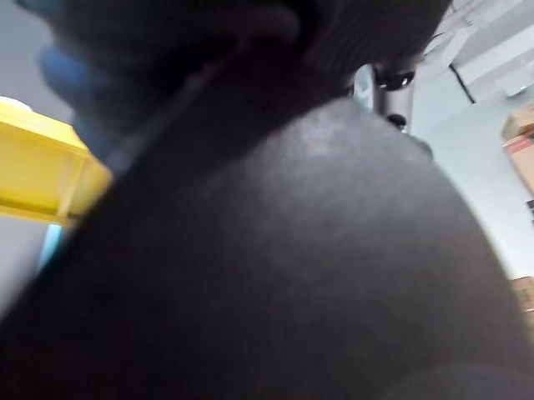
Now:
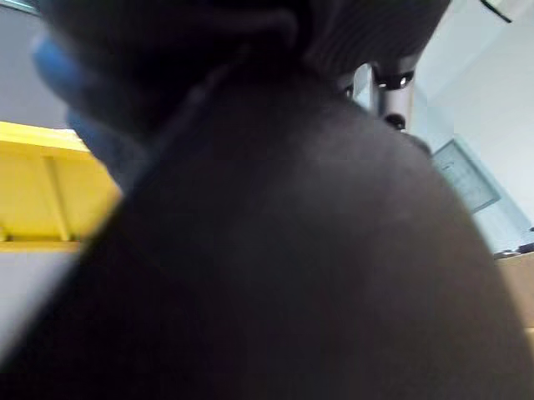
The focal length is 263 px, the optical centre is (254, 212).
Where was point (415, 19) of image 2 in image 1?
on the gripper
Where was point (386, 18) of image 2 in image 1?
on the gripper
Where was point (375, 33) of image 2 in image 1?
on the gripper
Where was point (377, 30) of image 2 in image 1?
on the gripper
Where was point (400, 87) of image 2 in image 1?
on the gripper
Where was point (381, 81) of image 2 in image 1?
on the gripper
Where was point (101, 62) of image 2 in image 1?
on the gripper
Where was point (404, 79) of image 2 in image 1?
on the gripper
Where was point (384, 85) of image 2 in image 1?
on the gripper
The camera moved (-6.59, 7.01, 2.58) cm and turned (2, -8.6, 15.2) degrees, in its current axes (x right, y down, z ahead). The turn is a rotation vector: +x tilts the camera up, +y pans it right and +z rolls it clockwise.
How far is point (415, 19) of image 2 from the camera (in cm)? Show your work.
Same point in image 1: it moves with the camera, so can't triangulate
Depth ≈ 6.5 cm
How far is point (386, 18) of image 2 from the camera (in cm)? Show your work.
Same point in image 1: it moves with the camera, so can't triangulate
Depth ≈ 6.2 cm
